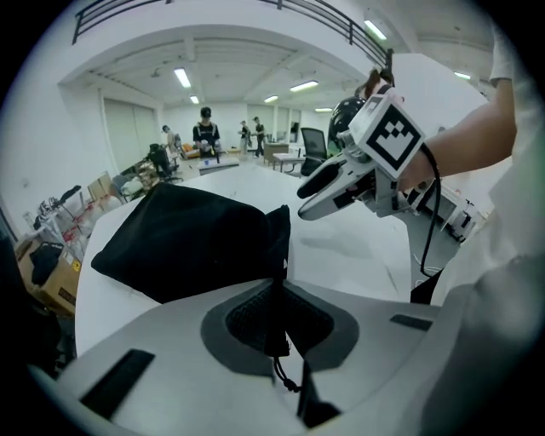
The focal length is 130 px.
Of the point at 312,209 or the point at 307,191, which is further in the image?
the point at 307,191

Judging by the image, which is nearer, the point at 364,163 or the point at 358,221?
the point at 364,163

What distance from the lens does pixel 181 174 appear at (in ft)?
11.462

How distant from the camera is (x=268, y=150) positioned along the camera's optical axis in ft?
13.177

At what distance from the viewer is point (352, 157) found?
0.495ft

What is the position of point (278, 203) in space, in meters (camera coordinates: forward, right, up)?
(0.335, 0.011, 0.030)

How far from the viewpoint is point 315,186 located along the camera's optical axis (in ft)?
0.764

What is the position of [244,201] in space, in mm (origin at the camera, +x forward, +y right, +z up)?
(336, -79, 37)

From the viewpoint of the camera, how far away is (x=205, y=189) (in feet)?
1.268

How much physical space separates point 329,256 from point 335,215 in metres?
0.138

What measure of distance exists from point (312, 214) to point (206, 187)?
0.362 metres

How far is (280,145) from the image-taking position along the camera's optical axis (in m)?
4.004

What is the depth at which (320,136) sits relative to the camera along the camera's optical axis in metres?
1.647

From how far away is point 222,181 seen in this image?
43.9cm

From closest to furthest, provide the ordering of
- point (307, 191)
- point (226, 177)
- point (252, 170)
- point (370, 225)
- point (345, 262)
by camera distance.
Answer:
point (345, 262) → point (307, 191) → point (370, 225) → point (226, 177) → point (252, 170)

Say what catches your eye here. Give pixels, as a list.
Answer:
- bag (188,243)

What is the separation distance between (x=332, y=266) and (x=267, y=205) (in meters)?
0.206

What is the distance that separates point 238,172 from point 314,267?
484mm
